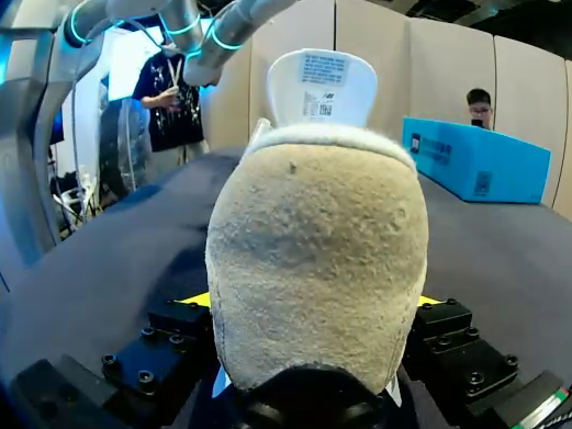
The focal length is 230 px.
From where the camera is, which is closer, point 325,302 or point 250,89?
point 325,302

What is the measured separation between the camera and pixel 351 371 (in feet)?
0.164

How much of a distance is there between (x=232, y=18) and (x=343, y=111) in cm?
45.7

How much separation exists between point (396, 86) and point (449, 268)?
1775 millimetres

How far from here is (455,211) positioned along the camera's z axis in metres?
0.297

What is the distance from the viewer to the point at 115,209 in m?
0.321

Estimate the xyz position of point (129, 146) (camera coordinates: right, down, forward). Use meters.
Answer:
(-1.576, -0.639, 1.831)

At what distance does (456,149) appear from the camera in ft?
1.156

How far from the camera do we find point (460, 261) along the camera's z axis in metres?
0.185

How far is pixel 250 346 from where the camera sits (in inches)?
2.20

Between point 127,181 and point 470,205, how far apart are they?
8.616 ft

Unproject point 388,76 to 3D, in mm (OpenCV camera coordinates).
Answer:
(750, -1050, 1394)

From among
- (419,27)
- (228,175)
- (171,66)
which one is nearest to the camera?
(228,175)

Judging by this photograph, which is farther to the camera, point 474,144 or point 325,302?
point 474,144

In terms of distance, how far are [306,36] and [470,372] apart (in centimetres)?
187.0

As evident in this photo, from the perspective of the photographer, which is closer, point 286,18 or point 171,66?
point 171,66

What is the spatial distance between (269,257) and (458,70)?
209.6cm

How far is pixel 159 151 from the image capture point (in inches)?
49.30

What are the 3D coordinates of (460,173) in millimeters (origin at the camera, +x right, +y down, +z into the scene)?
(331, -76, 345)

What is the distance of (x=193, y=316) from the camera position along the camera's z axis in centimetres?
7.7

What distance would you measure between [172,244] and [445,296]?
27.0 cm

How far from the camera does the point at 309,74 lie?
0.475 feet

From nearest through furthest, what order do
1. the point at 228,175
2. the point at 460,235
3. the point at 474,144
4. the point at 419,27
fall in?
the point at 460,235
the point at 474,144
the point at 228,175
the point at 419,27
